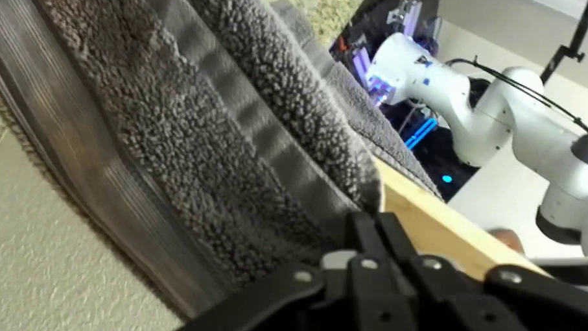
Input: Which sits in front relative to the camera, point (470, 296) or point (311, 145)?
Output: point (470, 296)
Input: Does point (49, 284) or point (528, 285) sit farther from the camera?
Output: point (49, 284)
Input: Find the depth of point (58, 110). [cm]
Output: 16.2 centimeters
Input: Which is further off, point (78, 254) or point (271, 202)?
Output: point (78, 254)
Input: Length of the straight line joining point (470, 296) and point (528, 285) (cm)?
Output: 2.1 centimeters
Input: Distance between point (78, 254) and point (311, 145) please
[cm]
Output: 36.8 centimeters
